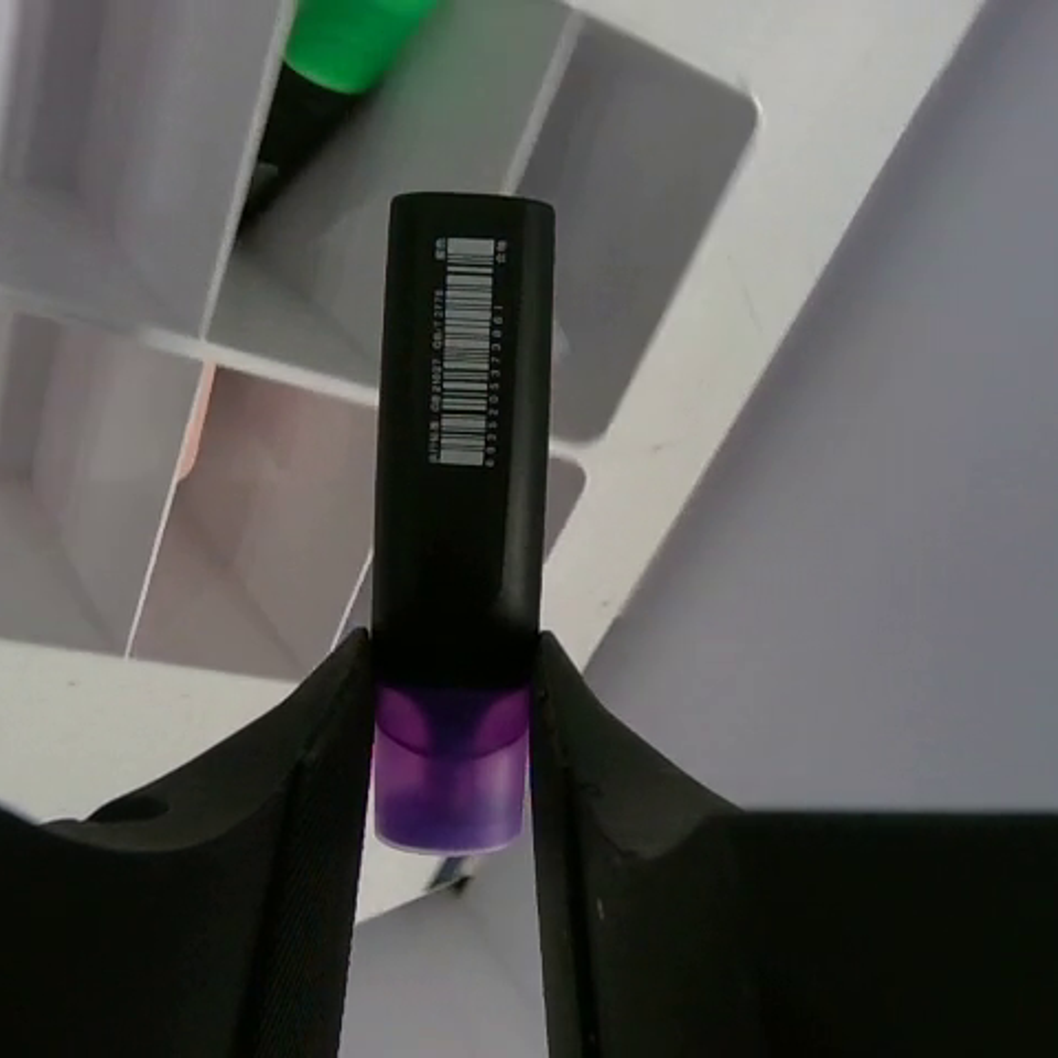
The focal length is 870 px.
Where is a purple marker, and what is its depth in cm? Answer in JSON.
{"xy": [468, 331], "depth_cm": 12.3}
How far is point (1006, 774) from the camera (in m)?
0.474
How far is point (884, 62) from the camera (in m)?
0.427
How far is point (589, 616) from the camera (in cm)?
61.1
